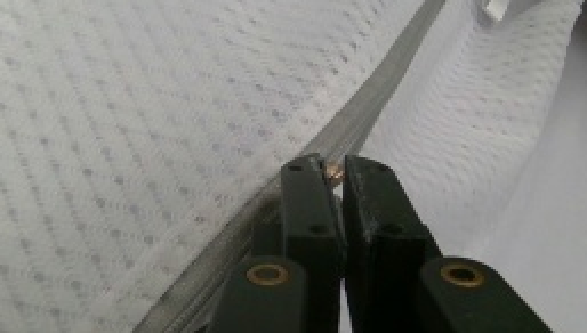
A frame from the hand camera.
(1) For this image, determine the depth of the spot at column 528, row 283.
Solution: 20.7cm
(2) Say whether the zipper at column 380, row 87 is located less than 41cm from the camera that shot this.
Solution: Yes
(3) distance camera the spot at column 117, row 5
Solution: 14.5cm
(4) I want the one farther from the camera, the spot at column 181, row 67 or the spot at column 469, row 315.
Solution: The spot at column 181, row 67
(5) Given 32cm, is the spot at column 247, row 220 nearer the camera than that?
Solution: Yes
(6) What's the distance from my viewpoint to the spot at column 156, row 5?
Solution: 15.2cm
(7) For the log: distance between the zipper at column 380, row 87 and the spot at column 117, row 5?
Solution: 9.6cm
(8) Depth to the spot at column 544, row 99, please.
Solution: 21.1cm
